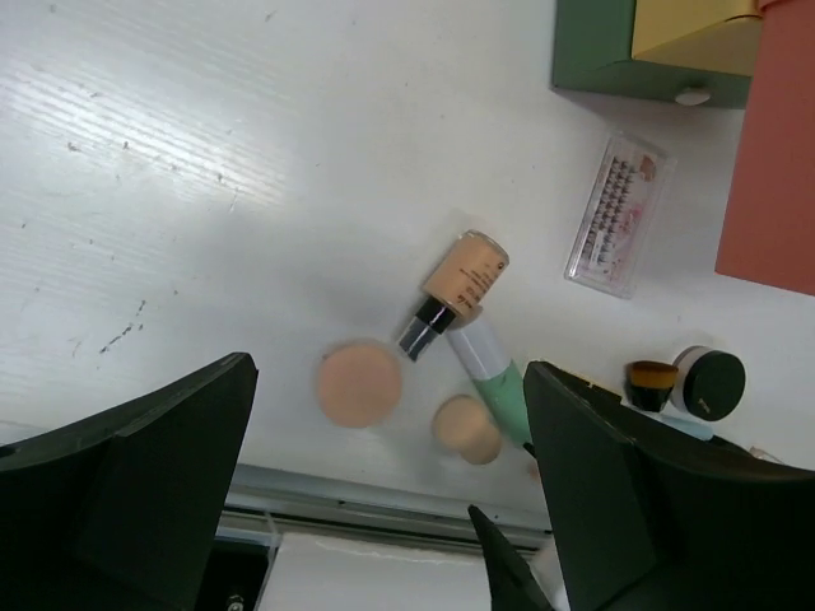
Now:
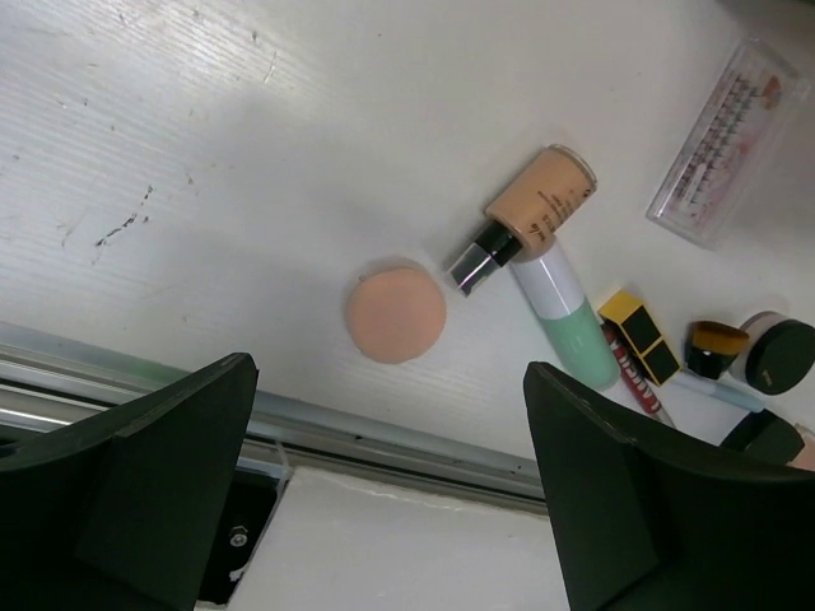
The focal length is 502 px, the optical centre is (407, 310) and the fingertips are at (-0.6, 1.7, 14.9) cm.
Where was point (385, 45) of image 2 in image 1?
[322, 171]
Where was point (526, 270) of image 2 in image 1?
[459, 337]
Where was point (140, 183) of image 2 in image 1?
[135, 299]
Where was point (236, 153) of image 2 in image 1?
[211, 266]
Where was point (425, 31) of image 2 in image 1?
[353, 156]
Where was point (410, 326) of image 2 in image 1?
[371, 393]
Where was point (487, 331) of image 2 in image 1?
[437, 392]
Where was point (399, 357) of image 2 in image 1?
[365, 421]
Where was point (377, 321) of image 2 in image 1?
[342, 392]
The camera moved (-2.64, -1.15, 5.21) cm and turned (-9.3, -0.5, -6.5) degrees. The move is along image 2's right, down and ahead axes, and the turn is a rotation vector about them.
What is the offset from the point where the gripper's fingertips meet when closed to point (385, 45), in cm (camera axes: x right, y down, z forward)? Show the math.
Match in image 1: (322, 171)
Lens distortion: small
With the camera's turn undone = (322, 171) rotated by (9.3, 0.5, 6.5) degrees = (343, 69)
Parallax in x = 343 - 385 = -42 px
Pixels from centre = 343 - 407 = -64 px
Depth = (focal length * move right - pixels from centre * move ahead) / parallax = (502 * (-2.64) - (-64) * 5.21) / (-42) = (-1325.28 - (-333.44)) / (-42) = -991.84 / (-42) = 23.6 cm
Right of the camera = (x - centre x) * depth / focal length = (385 - 407) * 23.6 / 502 = -1.0 cm
Down from the camera = (y - centre y) * depth / focal length = (45 - 310) * 23.6 / 502 = -12.5 cm
Offset = (right, down, depth) - fingertips = (-1.0, -12.5, 23.6) - (-0.6, 1.7, 14.9) = (-0.4, -14.2, 8.7) cm
Between the fingers? no
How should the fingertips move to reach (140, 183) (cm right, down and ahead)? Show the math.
Match in image 1: (135, 299)
Lens distortion: small
With the camera's turn undone = (135, 299) rotated by (9.3, 0.5, 6.5) degrees = (142, 186)
Parallax in y = 186 - 183 = 3 px, too small to triangulate
Estimated depth: about 23.5 cm
Right of the camera = (x - centre x) * depth / focal length = (140 - 407) * 23.5 / 502 = -12.5 cm
Down from the camera = (y - centre y) * depth / focal length = (183 - 310) * 23.5 / 502 = -5.9 cm
Offset = (right, down, depth) - fingertips = (-12.5, -5.9, 23.5) - (-0.6, 1.7, 14.9) = (-11.9, -7.6, 8.6) cm
Between the fingers? no
